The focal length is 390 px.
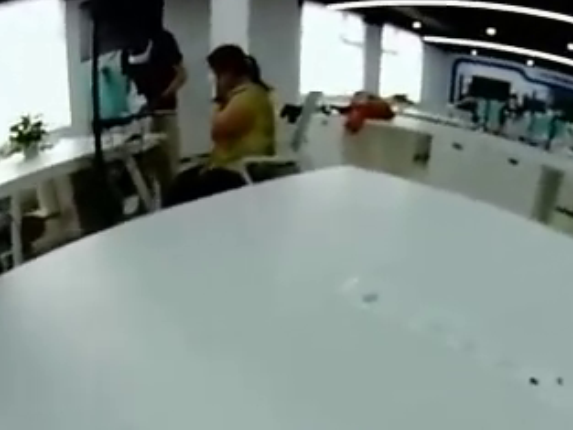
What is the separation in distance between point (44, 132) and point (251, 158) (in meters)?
1.834

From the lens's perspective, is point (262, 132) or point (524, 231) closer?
point (524, 231)

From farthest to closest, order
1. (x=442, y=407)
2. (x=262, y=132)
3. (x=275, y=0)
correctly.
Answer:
1. (x=275, y=0)
2. (x=262, y=132)
3. (x=442, y=407)

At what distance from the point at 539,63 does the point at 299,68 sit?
355.2 cm

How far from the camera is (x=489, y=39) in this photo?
5190 millimetres

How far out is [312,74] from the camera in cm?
535.5

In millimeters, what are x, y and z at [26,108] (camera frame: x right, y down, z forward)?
(-2835, -1421, 3551)

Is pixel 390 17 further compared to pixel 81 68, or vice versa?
pixel 390 17

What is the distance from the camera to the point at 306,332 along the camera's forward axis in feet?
1.181

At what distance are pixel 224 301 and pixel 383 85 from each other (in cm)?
616.6

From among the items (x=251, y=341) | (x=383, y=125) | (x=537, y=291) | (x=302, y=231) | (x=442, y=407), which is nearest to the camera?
(x=442, y=407)

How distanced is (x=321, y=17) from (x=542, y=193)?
13.779 ft

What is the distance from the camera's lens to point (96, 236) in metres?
0.636

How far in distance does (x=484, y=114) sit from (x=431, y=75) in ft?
5.071

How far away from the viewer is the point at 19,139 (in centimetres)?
241.5

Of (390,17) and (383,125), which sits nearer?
(383,125)

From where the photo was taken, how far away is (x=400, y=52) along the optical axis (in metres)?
5.849

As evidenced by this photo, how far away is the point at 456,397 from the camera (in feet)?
0.882

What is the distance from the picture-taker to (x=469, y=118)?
4.973 metres

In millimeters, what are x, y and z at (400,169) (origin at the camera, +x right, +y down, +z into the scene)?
(1041, -466, 3539)

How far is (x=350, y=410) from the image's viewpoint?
26.2 centimetres

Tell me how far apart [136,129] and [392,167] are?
220.6 centimetres

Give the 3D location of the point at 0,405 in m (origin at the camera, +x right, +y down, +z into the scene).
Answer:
(-0.270, 0.149, 0.255)
